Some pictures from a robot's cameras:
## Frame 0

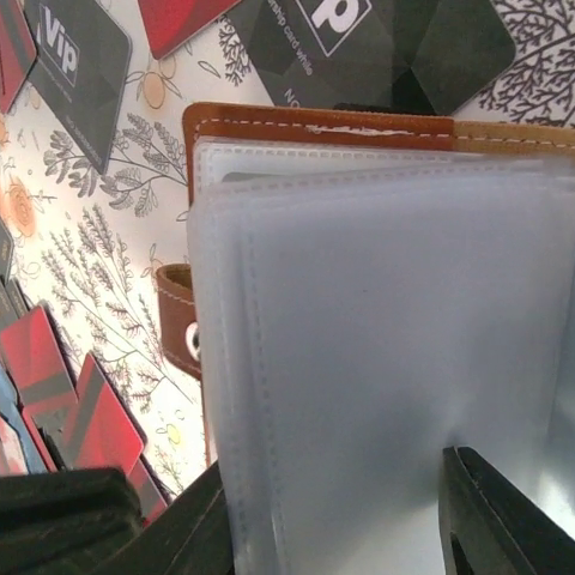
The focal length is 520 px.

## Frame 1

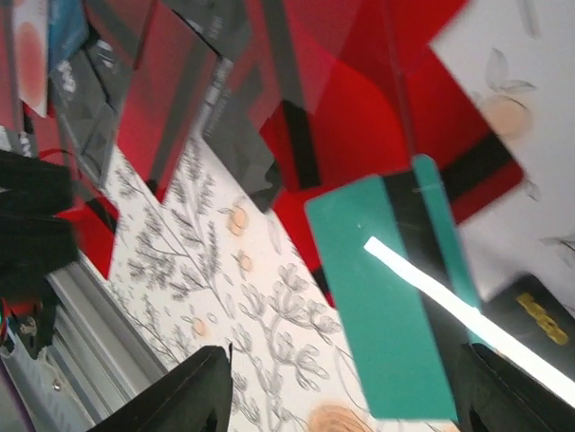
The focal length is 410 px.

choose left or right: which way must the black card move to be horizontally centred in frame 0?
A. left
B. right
A
